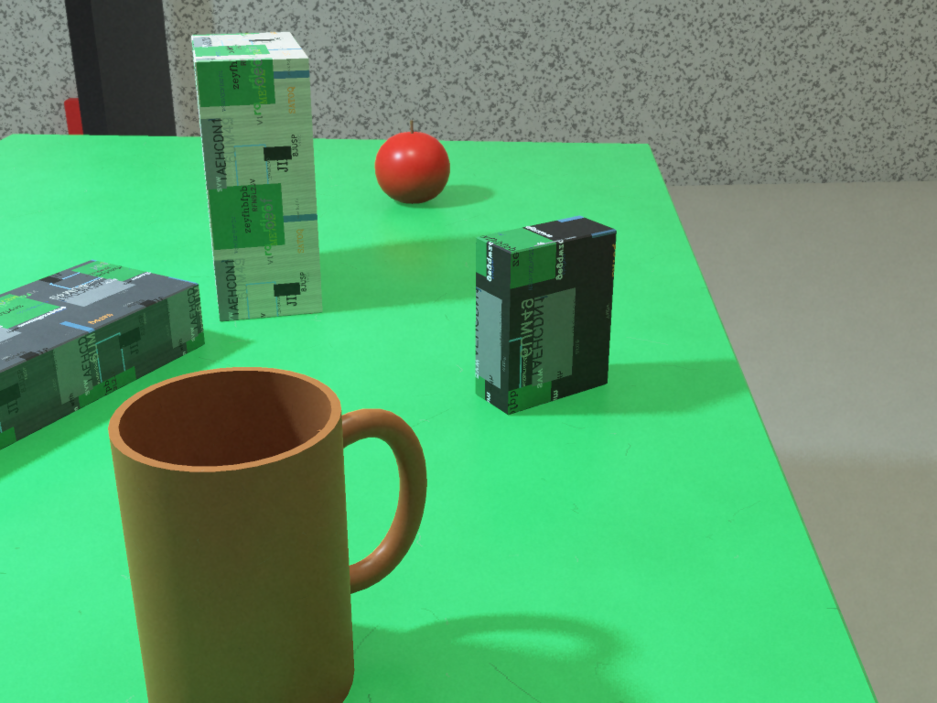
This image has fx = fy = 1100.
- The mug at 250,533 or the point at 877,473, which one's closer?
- The mug at 250,533
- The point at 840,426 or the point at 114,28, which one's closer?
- The point at 840,426
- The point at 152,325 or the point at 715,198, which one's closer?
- The point at 152,325
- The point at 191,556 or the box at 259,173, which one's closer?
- The point at 191,556
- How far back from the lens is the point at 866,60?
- About 332cm
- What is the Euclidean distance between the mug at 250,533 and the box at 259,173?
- About 36cm
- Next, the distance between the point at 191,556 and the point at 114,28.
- About 221cm
